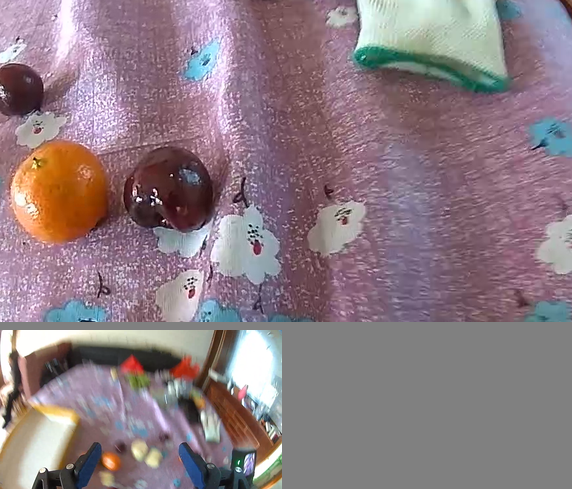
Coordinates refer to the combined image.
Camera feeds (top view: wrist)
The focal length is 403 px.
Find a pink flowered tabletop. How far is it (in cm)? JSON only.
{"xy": [349, 163], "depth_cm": 13.6}
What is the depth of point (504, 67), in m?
0.15
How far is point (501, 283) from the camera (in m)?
0.11
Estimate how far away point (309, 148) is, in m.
0.14
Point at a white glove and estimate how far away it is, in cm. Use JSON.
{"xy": [428, 19], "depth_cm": 15.1}
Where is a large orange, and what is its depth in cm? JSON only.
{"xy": [59, 190], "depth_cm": 11.3}
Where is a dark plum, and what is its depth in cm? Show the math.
Pixel: (169, 189)
Edge pixels: (165, 228), (174, 146)
Span in pixels = √((174 - 165)² + (228 - 146)²) = 82 px
Actual span ≈ 2.6 cm
Distance from the camera = focal length · actual span / span in pixels = 403 · 2.6 / 82 = 12.8 cm
